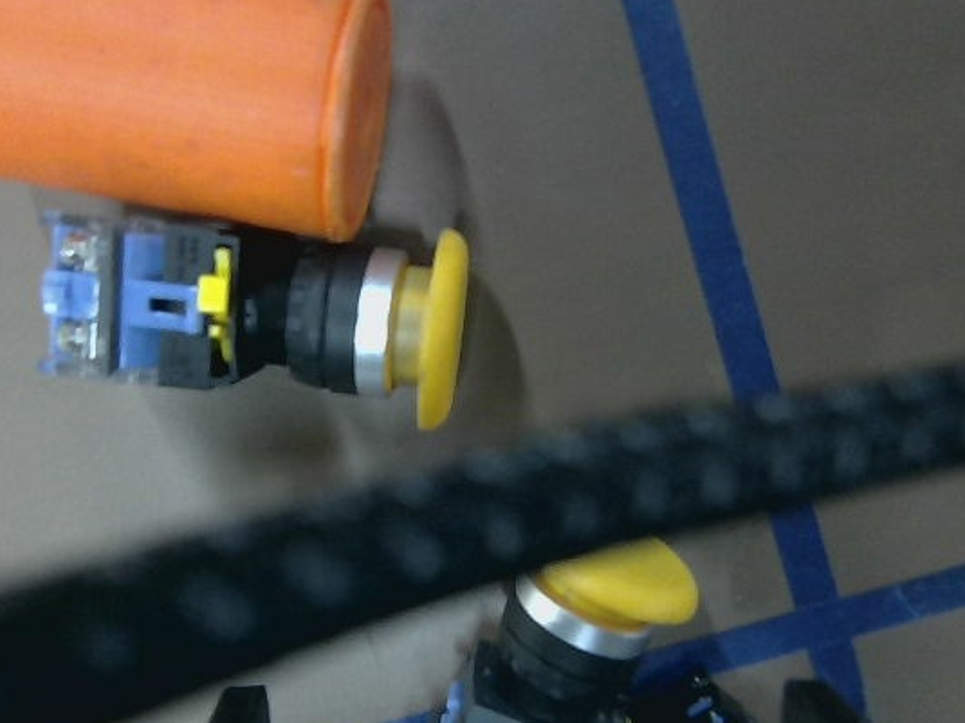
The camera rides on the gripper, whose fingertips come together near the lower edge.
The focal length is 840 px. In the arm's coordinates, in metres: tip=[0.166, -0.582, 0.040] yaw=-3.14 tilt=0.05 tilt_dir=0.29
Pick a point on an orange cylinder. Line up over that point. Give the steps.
Orange cylinder: pixel (215, 92)
Spot straight below the gripper: (518, 677)
Gap right in the image ~ -0.048 m
Gap up in the image ~ 0.111 m
Image right, in the arm's axes = (cos(yaw), sin(yaw)) = (cos(-3.14), sin(-3.14)) = (-1.000, -0.002)
Image up, in the arm's axes = (-sin(yaw), cos(yaw)) = (0.002, -1.000)
Move = gap right * image right + gap up * image up = -0.048 * (-1.000, -0.002) + 0.111 * (0.002, -1.000) = (0.048, -0.111) m
Target = tip + move = (0.166, -0.582) + (0.048, -0.111) = (0.214, -0.693) m
Length of the move = sqrt(0.048**2 + (-0.111)**2) = 0.121 m
Lined up to begin with (within 0.02 m)? 0.121 >= 0.02, so no
